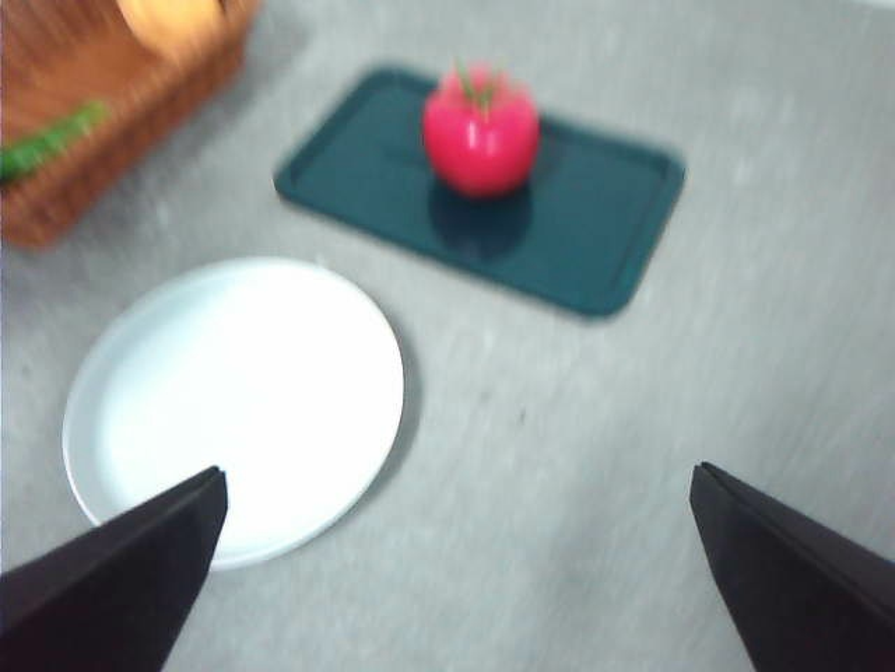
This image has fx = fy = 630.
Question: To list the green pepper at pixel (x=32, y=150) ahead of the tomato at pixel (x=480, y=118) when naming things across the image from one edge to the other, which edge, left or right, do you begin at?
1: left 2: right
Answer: 1: left

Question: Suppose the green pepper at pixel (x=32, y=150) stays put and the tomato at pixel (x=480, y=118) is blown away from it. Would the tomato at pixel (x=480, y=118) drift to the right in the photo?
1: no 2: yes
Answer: 2: yes

